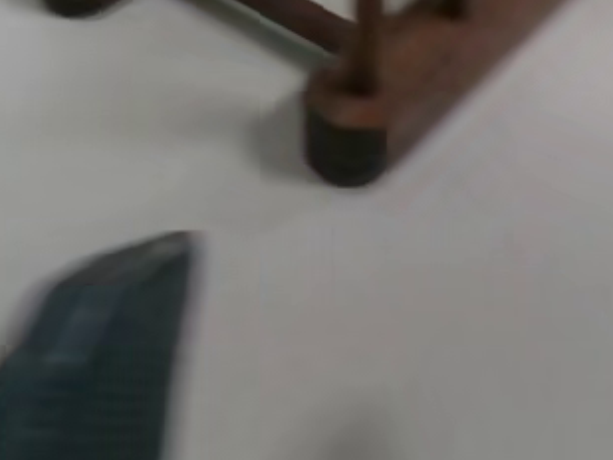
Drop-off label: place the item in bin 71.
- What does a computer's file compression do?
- It makes files take up less storage space by encoding their data more efficiently.
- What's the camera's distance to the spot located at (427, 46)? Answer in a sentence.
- The spot located at (427, 46) has a depth from the camera of 18.6 centimetres.
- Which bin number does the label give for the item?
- The label says the item goes in bin 71.
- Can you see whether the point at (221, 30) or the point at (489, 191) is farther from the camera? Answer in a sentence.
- Of the pair the point at (221, 30) and the point at (489, 191), the one farther out is the point at (221, 30).
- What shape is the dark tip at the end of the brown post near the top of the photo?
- Round, like a short cylinder
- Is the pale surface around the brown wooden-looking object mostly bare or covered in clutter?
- Mostly bare
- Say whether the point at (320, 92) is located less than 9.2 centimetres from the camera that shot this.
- nope
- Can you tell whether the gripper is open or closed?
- No, not clear from this view
